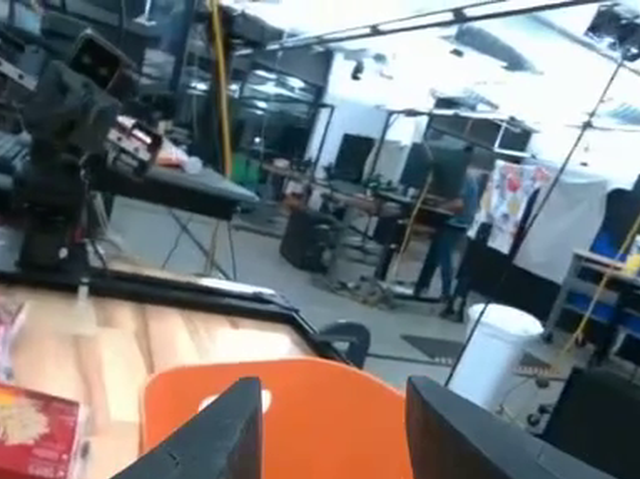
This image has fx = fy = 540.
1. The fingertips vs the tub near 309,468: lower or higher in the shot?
Higher
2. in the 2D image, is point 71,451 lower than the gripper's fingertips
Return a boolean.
True
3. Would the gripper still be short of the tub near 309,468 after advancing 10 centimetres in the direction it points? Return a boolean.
True
